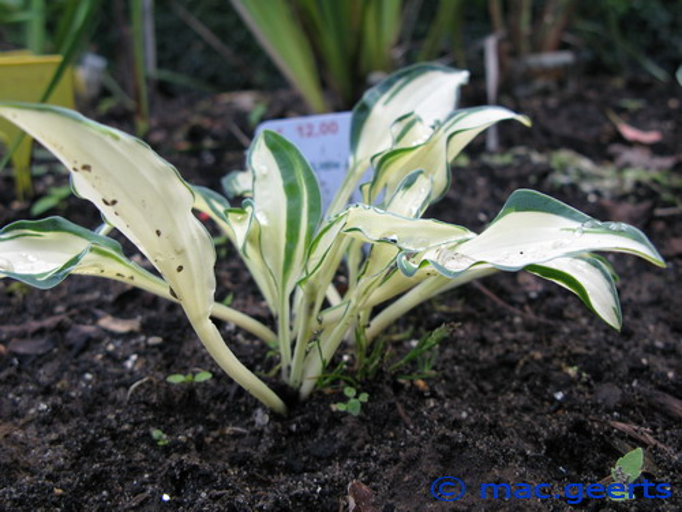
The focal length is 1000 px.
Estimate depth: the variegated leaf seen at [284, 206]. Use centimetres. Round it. 39 cm, roughly.
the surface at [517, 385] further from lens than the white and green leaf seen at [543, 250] Yes.
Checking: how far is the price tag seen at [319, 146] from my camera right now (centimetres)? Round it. Looks like 48 cm.
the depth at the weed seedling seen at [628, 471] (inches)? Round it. Its depth is about 14 in.
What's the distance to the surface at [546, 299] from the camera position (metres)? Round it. Maybe 0.48 m.
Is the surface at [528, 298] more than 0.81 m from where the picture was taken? No.
